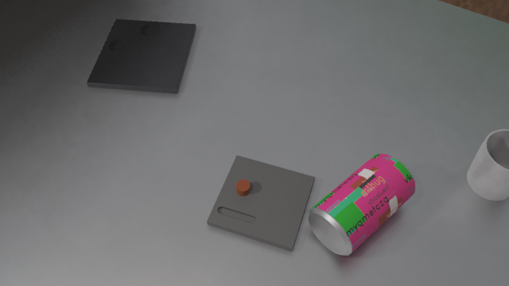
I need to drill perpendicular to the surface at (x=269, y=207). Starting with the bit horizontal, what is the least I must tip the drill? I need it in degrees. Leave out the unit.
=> 90
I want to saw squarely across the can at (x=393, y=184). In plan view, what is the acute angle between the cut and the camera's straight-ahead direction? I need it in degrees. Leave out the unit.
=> 41
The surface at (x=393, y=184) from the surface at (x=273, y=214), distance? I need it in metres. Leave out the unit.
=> 0.14
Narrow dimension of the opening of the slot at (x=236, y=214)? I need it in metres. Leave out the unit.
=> 0.01
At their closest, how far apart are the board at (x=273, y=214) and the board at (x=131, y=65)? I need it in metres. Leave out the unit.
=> 0.15
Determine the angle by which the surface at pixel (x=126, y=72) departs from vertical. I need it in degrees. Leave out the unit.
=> 90
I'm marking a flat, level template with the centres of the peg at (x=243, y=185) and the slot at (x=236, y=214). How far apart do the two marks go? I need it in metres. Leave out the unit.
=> 0.04
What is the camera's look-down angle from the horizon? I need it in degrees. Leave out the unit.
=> 53
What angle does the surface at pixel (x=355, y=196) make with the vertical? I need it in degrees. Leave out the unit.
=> 86
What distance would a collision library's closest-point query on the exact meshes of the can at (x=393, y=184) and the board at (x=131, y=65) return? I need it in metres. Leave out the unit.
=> 0.28
